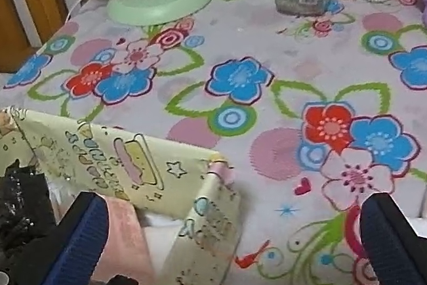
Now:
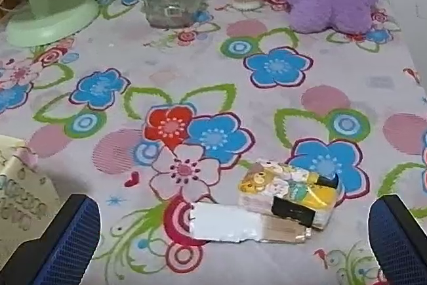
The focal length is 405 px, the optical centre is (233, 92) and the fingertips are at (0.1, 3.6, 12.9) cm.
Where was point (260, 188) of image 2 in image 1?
out of view
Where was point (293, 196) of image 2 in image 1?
out of view
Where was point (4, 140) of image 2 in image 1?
[181, 149]
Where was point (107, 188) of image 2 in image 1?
[275, 196]
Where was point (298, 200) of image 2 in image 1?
out of view
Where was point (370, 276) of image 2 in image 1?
out of view
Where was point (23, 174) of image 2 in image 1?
[220, 193]
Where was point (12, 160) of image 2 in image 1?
[210, 178]
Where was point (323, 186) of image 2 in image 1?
out of view
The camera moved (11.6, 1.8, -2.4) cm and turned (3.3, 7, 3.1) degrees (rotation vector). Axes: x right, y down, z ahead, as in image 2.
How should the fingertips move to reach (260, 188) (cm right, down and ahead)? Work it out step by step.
Match in image 1: out of view, so can't triangulate
Estimated depth: about 30.3 cm
Right of the camera = (x - centre x) * depth / focal length = (260 - 233) * 30.3 / 405 = 2.0 cm
Down from the camera = (y - centre y) * depth / focal length = (188 - 92) * 30.3 / 405 = 7.2 cm
Offset = (right, down, depth) - fingertips = (2.0, 7.2, 30.3) - (0.1, 3.6, 12.9) = (1.9, 3.6, 17.4) cm
Between the fingers? no
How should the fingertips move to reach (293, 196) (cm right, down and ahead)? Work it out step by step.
Match in image 1: out of view, so can't triangulate
Estimated depth: about 29.6 cm
Right of the camera: about 4.5 cm
Down from the camera: about 7.8 cm
Offset = (right, down, depth) - fingertips = (4.5, 7.8, 29.6) - (0.1, 3.6, 12.9) = (4.4, 4.2, 16.7) cm
Between the fingers? no
